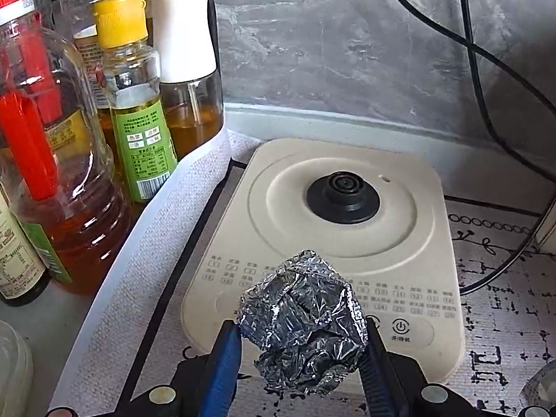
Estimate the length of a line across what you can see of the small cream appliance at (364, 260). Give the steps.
Physical span ≈ 16.9 cm
Endpoints: (210, 240), (455, 272)
Span in the image = √((455 − 210)² + (272 − 240)²) = 247 px
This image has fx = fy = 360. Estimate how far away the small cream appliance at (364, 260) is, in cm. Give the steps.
Depth = focal length × physical span ÷ span in the image = 360 × 16.9 ÷ 247 = 24.6 cm
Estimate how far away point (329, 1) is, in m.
0.248
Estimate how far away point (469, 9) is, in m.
0.217
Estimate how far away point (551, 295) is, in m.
0.244
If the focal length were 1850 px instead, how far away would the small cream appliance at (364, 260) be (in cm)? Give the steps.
Depth = focal length × physical span ÷ span in the image = 1850 × 16.9 ÷ 247 = 126.6 cm
